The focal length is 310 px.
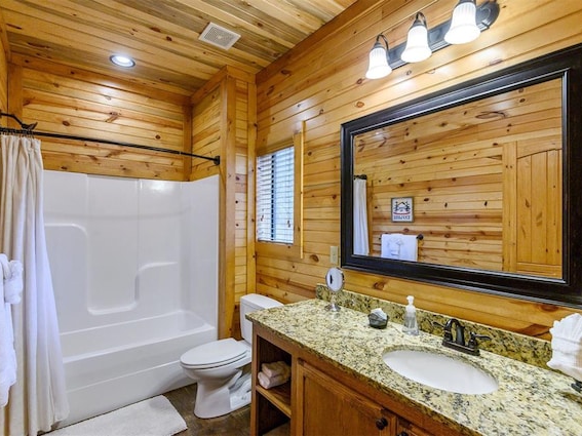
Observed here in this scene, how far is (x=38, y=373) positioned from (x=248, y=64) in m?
2.69

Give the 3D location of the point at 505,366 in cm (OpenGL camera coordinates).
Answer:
(78, -54, -110)

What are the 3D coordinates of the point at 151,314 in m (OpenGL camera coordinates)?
(-1.37, -0.95, -3.10)

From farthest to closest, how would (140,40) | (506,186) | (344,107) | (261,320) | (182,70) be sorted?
(182,70)
(140,40)
(344,107)
(261,320)
(506,186)

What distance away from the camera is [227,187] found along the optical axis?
2685 mm

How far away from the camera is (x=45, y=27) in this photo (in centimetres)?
219

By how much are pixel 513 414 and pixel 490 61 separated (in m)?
1.31

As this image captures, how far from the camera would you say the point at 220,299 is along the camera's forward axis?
271cm

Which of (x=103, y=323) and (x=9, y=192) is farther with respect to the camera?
(x=103, y=323)

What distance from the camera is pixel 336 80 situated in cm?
203

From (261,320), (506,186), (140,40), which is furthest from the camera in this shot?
(140,40)

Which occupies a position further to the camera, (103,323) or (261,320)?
(103,323)

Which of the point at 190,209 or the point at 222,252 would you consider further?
the point at 190,209

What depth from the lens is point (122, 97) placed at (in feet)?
9.95

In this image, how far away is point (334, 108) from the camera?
2.04m

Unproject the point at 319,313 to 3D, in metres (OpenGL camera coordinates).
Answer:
(0.17, -0.55, -1.78)

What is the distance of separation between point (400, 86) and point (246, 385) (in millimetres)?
2353

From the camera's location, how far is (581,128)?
1.02m

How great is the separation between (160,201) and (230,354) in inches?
70.1

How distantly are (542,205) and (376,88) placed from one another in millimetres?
1049

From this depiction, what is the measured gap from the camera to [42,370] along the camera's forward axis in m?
2.00

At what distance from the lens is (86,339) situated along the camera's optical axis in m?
2.77

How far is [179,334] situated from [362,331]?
1763mm
